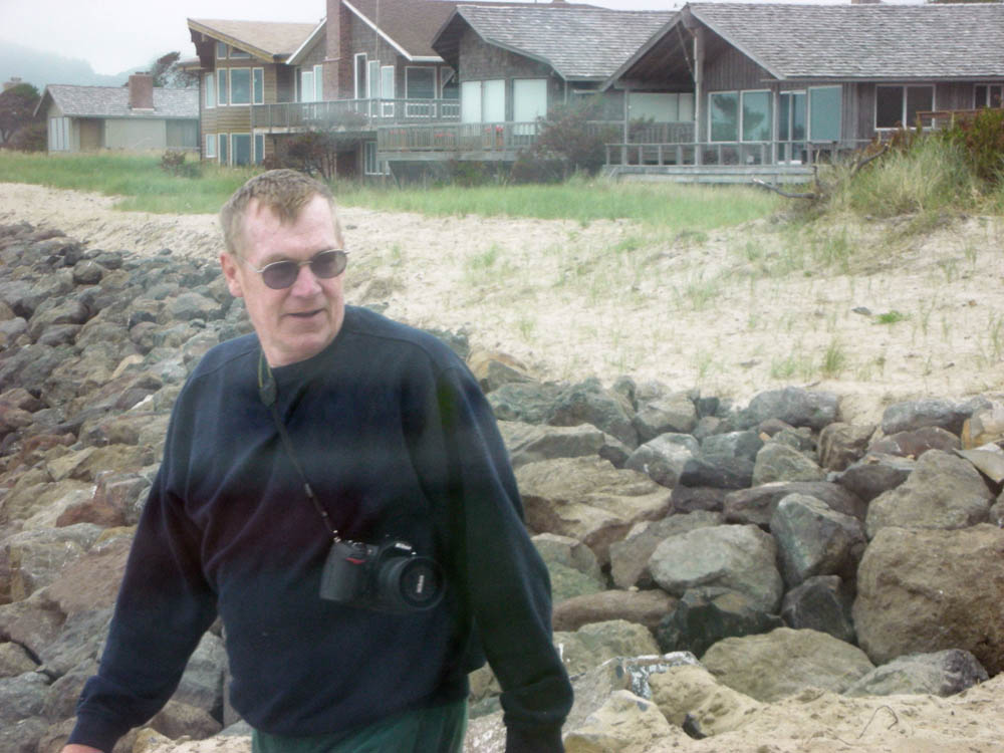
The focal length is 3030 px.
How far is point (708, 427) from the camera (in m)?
16.625
